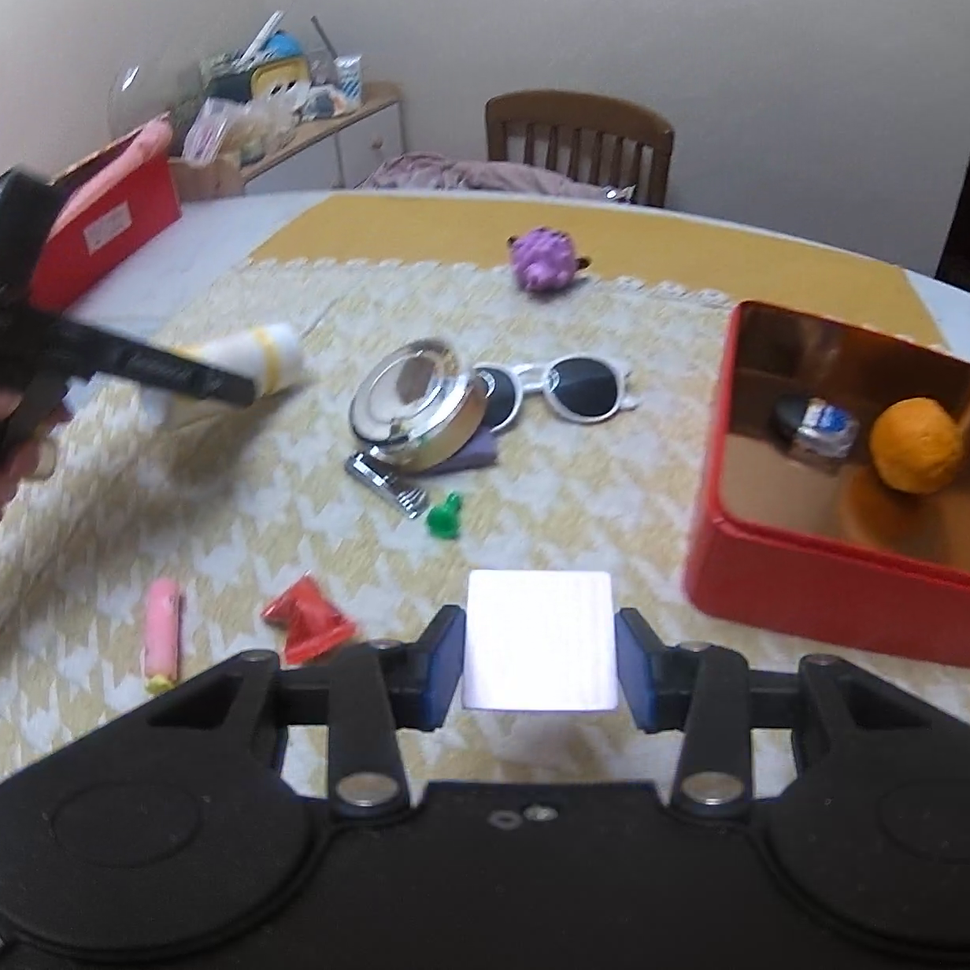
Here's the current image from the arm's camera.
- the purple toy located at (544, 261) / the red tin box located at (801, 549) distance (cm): 30.3
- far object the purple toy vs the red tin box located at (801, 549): purple toy
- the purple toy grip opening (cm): 5.0
